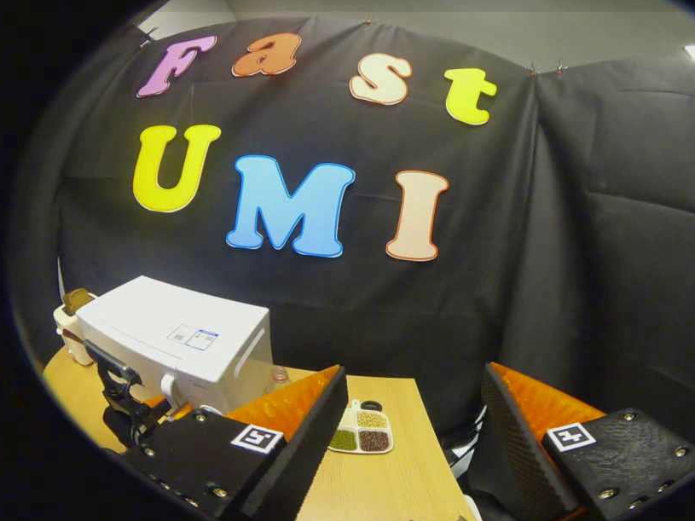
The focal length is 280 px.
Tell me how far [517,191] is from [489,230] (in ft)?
0.569

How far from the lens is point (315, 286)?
0.748 m

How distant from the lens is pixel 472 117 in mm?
690

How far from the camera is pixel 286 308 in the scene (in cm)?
75.4

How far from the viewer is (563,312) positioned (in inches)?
21.07

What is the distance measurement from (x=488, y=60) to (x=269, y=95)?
0.810 metres

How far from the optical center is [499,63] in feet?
2.159

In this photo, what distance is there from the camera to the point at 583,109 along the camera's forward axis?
1.541 ft

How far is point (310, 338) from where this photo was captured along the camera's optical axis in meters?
0.768

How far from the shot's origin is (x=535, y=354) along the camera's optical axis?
0.562m

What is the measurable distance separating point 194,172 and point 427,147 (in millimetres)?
700

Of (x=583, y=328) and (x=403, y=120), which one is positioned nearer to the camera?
(x=583, y=328)

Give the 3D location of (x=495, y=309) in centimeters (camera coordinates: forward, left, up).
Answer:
(72.1, -44.2, -17.3)

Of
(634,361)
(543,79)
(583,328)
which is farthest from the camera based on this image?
(543,79)

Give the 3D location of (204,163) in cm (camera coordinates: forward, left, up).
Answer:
(67.4, 44.2, 30.9)

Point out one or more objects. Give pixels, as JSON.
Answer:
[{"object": "table", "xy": [379, 490]}]

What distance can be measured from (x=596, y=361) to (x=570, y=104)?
914 millimetres
